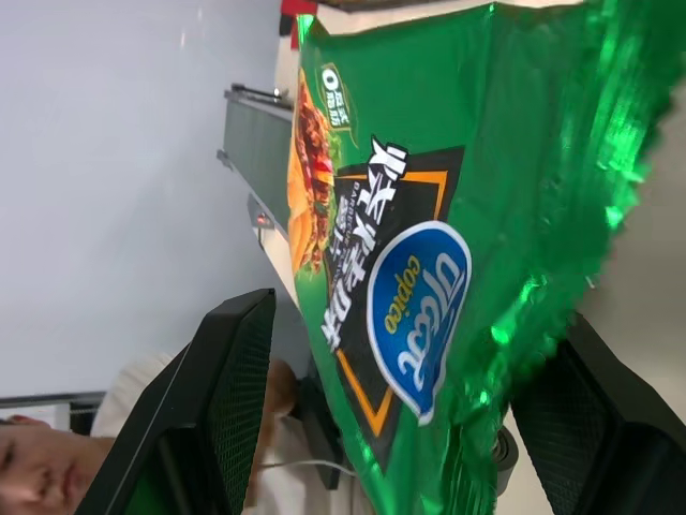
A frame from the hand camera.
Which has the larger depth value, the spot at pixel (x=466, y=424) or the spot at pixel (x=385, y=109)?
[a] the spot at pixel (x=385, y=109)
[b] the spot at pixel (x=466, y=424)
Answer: [a] the spot at pixel (x=385, y=109)
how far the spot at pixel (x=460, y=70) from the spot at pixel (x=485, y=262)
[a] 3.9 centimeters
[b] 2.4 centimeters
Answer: [a] 3.9 centimeters
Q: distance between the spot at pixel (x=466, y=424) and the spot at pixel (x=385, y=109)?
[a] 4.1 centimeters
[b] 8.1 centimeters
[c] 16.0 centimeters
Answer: [b] 8.1 centimeters
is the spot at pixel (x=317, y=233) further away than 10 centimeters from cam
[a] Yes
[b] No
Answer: [a] Yes
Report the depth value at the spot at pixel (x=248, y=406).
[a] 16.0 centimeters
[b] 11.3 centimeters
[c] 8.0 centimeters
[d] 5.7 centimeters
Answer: [c] 8.0 centimeters
